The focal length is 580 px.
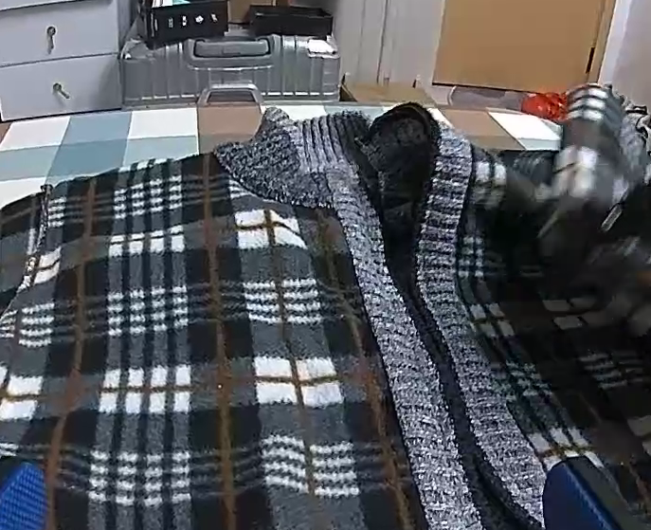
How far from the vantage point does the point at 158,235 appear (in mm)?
331

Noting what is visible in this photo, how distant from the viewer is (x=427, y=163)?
351 mm

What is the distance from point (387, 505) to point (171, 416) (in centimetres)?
10.1

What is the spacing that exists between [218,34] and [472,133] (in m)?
0.739

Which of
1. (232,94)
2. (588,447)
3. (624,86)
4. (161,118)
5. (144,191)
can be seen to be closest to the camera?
(588,447)

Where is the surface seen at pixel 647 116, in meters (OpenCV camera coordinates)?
(1.030, -0.483, 1.631)

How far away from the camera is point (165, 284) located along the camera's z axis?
305 millimetres

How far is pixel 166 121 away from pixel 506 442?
41.5cm

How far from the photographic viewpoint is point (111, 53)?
4.194ft

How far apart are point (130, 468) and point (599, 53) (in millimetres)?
2236

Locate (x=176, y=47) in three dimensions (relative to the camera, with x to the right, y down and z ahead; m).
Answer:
(-0.291, -0.437, 1.092)

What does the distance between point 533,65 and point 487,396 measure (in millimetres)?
2000

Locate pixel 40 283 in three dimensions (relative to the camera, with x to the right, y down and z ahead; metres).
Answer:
(-0.159, 0.009, 0.301)

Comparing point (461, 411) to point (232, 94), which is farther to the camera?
point (232, 94)

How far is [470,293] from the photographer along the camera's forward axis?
34.0 cm

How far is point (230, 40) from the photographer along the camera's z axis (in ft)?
3.649

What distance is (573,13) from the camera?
1.854 metres

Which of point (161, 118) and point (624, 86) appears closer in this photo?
point (161, 118)

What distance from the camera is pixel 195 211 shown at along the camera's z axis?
0.353m

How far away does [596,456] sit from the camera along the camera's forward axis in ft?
0.812

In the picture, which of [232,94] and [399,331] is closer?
[399,331]

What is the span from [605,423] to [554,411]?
3.0 centimetres

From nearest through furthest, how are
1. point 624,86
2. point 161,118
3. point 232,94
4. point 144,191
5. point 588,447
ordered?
point 588,447, point 144,191, point 161,118, point 232,94, point 624,86
